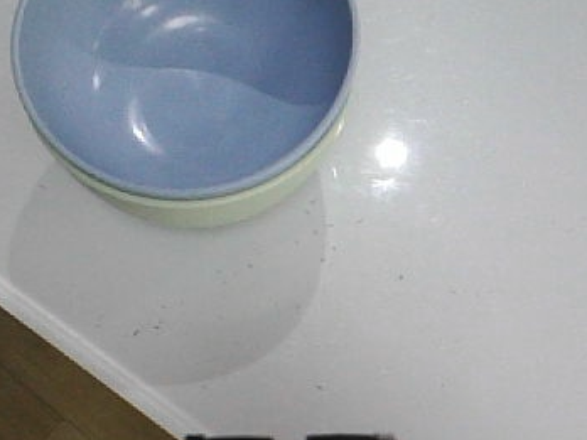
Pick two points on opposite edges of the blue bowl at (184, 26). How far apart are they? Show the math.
Physical size ~ 13.4 cm
Opposite edges: (12, 45), (355, 45)
Apparent size = 355 - 12 = 343 px
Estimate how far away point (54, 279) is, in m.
0.364
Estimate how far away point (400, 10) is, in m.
0.426
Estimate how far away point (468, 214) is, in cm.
37.6
